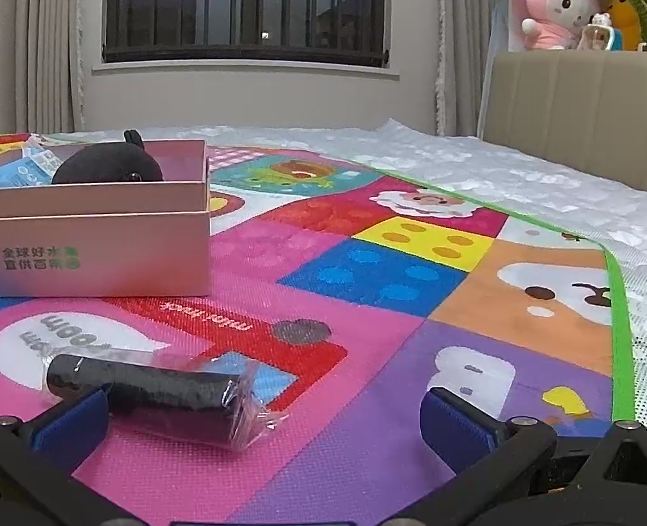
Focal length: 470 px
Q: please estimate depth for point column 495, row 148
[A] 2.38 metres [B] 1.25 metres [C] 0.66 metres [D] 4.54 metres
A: [B] 1.25 metres
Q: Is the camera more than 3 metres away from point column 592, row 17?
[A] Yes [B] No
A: [B] No
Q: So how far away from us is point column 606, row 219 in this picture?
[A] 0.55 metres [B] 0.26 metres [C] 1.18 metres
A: [A] 0.55 metres
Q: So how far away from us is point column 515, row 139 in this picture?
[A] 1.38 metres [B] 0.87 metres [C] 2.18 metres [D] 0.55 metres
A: [A] 1.38 metres
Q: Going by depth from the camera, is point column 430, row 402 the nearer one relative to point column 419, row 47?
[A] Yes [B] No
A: [A] Yes
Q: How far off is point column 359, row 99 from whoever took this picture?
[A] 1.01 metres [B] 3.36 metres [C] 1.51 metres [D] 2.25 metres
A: [D] 2.25 metres
